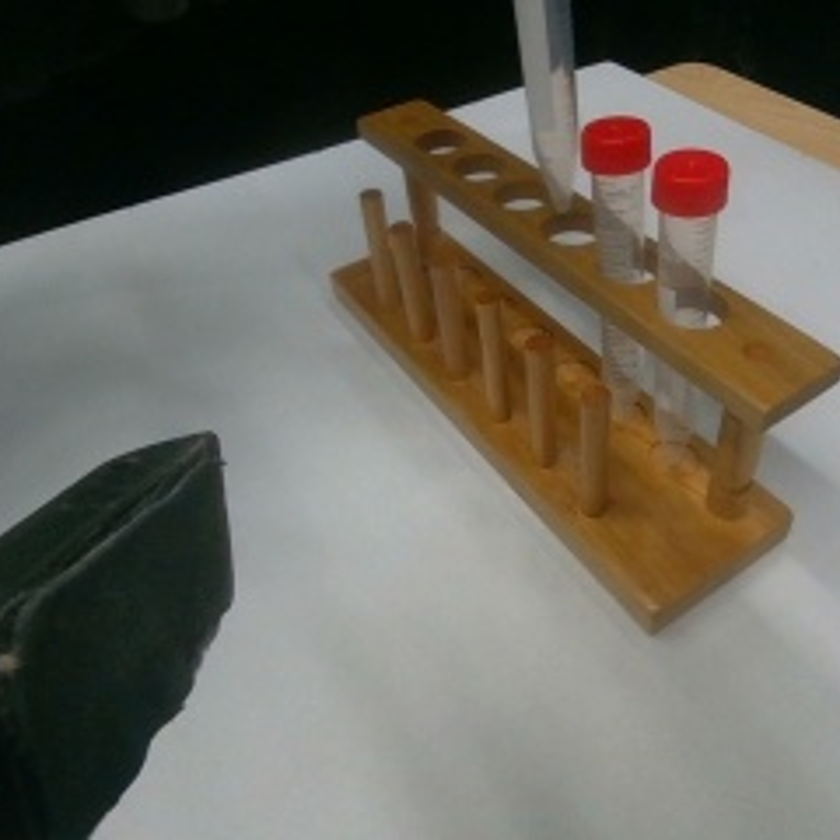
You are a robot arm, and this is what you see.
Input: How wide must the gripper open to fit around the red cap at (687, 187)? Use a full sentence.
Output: From the image, the width of the red cap at (687, 187) is estimated at 20 mm.
